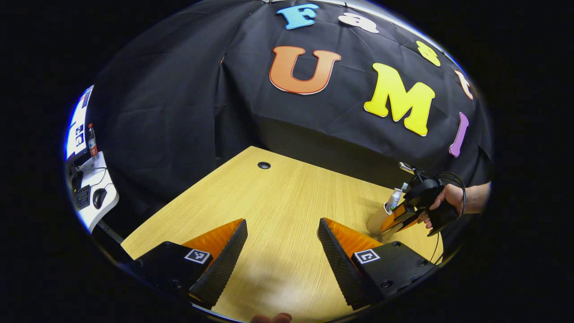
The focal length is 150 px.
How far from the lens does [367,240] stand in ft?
0.297

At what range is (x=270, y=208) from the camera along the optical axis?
0.380m

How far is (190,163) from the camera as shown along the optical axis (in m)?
0.634

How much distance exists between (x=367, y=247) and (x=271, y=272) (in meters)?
0.233

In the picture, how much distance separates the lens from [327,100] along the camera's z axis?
514 millimetres

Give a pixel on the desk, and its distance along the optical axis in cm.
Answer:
[287, 202], 41.9 cm

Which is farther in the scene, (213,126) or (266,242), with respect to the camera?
(213,126)

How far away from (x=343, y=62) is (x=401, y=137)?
44.4 cm

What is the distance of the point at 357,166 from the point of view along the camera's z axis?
61.1 centimetres

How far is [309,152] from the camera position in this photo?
647mm

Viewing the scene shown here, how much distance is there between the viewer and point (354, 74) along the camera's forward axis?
434 millimetres

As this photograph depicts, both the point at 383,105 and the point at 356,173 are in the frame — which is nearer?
the point at 383,105

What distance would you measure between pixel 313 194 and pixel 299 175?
0.124 m

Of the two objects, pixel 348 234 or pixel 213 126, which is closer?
pixel 348 234

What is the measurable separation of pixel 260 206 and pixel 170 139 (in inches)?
21.37

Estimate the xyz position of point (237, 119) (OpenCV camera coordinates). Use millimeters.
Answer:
(-239, -262, 649)

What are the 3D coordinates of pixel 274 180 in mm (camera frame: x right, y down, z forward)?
(-41, 58, 504)

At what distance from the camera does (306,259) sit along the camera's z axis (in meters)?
0.254
